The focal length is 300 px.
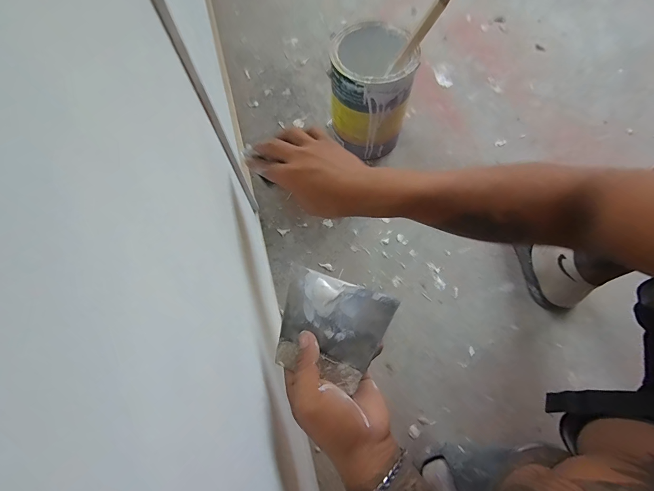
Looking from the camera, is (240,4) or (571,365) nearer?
(571,365)

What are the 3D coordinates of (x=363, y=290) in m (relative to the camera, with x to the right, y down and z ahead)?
(0.034, 0.042, 0.285)

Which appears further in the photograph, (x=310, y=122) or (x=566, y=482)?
(x=310, y=122)

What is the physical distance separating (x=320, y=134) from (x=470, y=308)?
0.447m

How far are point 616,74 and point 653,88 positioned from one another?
98 mm

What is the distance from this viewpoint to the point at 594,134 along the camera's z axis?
75.1 cm

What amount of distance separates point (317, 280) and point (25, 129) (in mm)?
567

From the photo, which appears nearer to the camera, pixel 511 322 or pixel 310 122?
pixel 511 322

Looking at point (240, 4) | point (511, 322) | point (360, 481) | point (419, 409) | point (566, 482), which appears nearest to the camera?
point (566, 482)

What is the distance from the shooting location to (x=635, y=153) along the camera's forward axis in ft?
2.369

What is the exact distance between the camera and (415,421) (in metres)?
0.518

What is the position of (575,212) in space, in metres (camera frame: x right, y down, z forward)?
(0.220, -0.029, 0.269)

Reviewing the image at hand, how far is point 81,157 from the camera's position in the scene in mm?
543

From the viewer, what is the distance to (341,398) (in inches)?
10.21

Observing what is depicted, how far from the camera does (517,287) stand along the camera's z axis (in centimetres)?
60.3

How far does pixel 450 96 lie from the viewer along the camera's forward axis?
0.797m

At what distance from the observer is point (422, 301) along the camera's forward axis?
23.15 inches

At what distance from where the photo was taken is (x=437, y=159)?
72.6cm

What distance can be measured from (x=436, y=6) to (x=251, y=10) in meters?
0.696

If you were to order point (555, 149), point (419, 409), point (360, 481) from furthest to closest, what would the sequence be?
point (555, 149)
point (419, 409)
point (360, 481)

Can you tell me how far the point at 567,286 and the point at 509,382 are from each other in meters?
0.194

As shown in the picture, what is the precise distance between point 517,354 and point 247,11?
1155 mm

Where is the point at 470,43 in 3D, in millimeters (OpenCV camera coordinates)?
(419, -587, 886)
